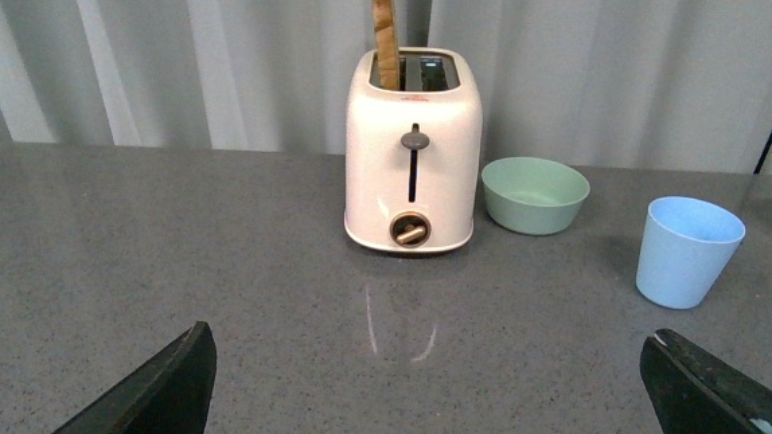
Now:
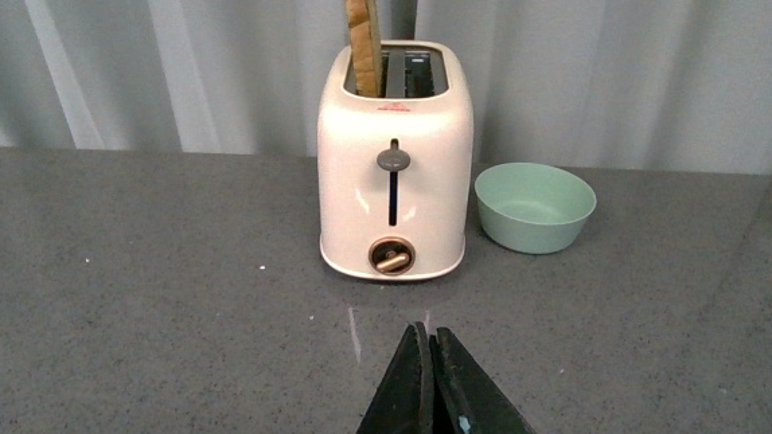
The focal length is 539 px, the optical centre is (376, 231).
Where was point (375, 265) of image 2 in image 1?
[395, 237]
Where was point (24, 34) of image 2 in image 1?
[76, 40]
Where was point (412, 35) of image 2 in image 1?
[425, 43]
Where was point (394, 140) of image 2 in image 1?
[415, 124]
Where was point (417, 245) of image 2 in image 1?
[433, 219]
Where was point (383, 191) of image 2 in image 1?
[404, 170]
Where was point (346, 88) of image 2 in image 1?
[371, 83]
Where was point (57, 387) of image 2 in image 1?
[119, 335]
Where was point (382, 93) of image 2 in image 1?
[402, 89]
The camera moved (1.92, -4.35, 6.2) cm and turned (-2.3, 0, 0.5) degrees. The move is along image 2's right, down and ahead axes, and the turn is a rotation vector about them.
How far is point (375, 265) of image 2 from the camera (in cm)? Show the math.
Same point in image 1: (395, 237)
Lens distortion: small
Without the rotation = (395, 237) rotated by (2.3, 0, -0.5) degrees = (395, 215)
Disparity in y = 215 - 265 = -50 px
Pixels from centre = 215 - 231 = -16 px
Depth = (focal length * move down - pixels from centre * move ahead) / disparity = (539 * (-4.35) - (-16) * 6.2) / (-50) = (-2344.65 - (-99.2)) / (-50) = -2245.45 / (-50) = 44.9 cm
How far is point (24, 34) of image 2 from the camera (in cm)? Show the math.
Same point in image 1: (76, 40)
Lens distortion: small
Without the rotation = (76, 40) rotated by (2.3, 0, -0.5) degrees = (70, 18)
Disparity in x = 70 - 24 = 46 px
Pixels from centre = 70 - 376 = -306 px
Depth = (focal length * move right - pixels from centre * move ahead) / disparity = (539 * 1.92 - (-306) * 6.2) / 46 = (1034.88 - (-1897.2)) / 46 = 2932.08 / 46 = 63.7 cm
